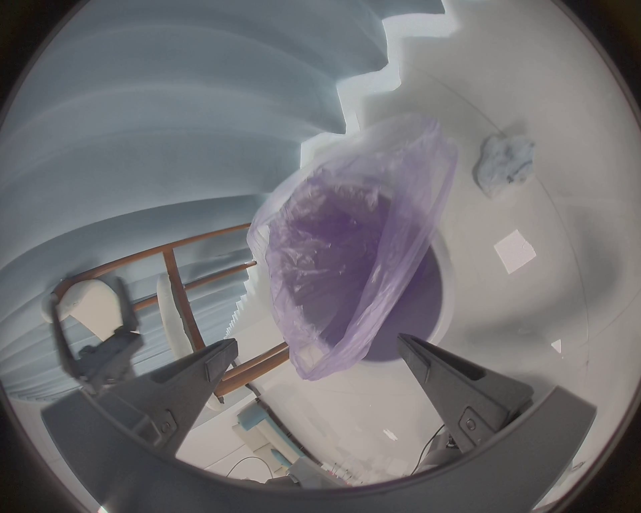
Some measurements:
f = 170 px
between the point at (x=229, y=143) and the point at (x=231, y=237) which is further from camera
the point at (x=231, y=237)
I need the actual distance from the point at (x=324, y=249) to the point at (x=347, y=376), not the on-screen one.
around 0.587 m
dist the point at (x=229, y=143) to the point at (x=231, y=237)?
around 0.397 m
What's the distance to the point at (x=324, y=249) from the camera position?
around 0.250 m
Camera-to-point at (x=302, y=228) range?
around 0.229 m
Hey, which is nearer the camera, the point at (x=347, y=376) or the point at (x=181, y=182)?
the point at (x=181, y=182)
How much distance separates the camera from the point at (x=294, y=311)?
around 0.257 m
